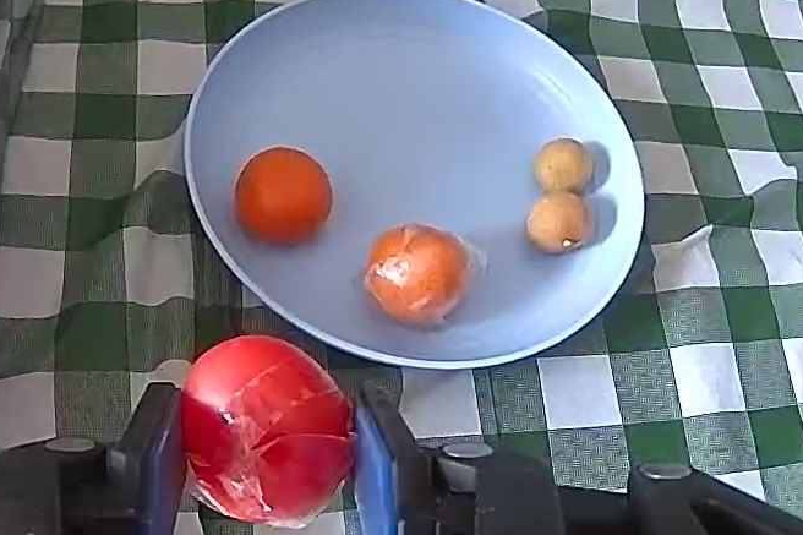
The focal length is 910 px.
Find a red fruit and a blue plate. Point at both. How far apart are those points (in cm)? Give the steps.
Red fruit: at (266, 430), depth ~ 13.3 cm
Blue plate: at (398, 56), depth ~ 41.5 cm
Difference in the image plane ~ 11.2 cm
Depth difference = 41.5 - 13.3 = 28.2 cm
Distance = sqrt(difference in the image plane**2 + depth difference**2) = sqrt(11.2**2 + 28.2**2) = 30.3 cm
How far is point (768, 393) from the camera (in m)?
0.336
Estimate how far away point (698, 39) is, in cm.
45.7
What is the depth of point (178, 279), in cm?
34.5
